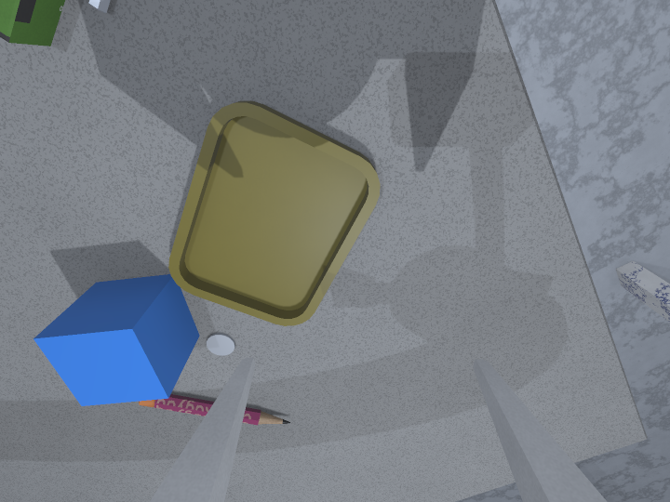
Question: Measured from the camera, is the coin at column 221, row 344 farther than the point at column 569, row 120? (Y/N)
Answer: N.

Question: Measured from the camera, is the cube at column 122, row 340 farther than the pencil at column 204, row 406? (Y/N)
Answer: N.

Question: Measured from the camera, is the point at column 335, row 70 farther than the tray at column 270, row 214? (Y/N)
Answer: N.

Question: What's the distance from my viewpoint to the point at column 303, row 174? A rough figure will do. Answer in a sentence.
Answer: Seen from the camera, the point at column 303, row 174 lies at a depth of 17 centimetres.

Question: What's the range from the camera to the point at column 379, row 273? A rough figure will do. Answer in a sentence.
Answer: Seen from the camera, the point at column 379, row 273 lies at a depth of 21 centimetres.

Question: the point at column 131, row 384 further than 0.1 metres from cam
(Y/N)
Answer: Y.

